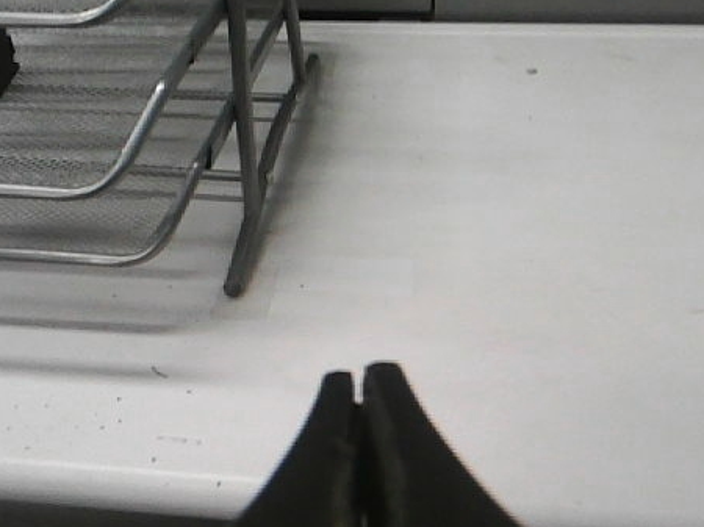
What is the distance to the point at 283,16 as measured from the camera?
1.767 ft

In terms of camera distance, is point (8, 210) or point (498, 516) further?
point (8, 210)

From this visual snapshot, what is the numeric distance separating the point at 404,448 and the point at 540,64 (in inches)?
22.42

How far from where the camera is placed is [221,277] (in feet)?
1.408

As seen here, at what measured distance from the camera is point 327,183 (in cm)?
49.6

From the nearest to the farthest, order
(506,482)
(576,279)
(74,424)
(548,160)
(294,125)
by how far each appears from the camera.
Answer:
1. (506,482)
2. (74,424)
3. (576,279)
4. (548,160)
5. (294,125)

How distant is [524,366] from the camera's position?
14.70 inches

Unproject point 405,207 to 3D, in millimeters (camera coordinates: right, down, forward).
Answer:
(33, -35, 475)

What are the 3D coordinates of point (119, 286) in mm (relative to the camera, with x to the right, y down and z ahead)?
(-128, 13, 427)

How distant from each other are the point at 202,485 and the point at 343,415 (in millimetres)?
256

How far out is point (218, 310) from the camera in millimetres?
410

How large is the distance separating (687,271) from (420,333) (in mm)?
153

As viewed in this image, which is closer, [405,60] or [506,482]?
[506,482]

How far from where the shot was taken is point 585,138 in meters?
0.526

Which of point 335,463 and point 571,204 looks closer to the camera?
point 335,463

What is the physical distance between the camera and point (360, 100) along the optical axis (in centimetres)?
57.7

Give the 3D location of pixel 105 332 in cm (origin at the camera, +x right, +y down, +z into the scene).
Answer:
(-12.7, 3.5, 40.2)

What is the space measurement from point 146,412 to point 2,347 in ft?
0.304

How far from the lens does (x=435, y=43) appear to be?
647 millimetres

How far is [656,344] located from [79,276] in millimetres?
308

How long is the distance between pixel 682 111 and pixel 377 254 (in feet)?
0.877

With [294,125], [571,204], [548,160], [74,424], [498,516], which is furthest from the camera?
[294,125]

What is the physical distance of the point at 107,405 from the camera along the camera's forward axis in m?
0.365
